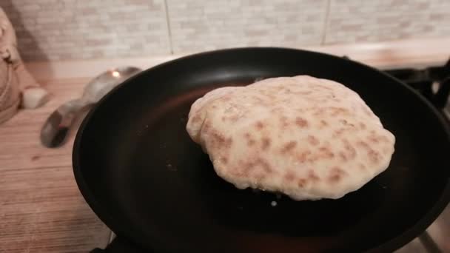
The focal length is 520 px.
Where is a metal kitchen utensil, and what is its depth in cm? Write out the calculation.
Position in the image: (79, 104)
Edges: (41, 140), (134, 66)
Apparent size = sqrt((134 - 41)^2 + (140 - 66)^2) = 119 px
Real size: about 10.8 cm
Distance = focal length * real size / apparent size = 520 * 10.8 / 119 = 47.2 cm
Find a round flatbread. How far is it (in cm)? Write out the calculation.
Position in the image: (291, 136)
Edges: (188, 123), (392, 149)
Apparent size = sqrt((392 - 188)^2 + (149 - 123)^2) = 206 px
Real size: about 13.7 cm
Distance = focal length * real size / apparent size = 520 * 13.7 / 206 = 34.6 cm
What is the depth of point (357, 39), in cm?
56.3
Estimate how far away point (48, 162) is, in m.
0.431
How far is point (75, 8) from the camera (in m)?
0.507
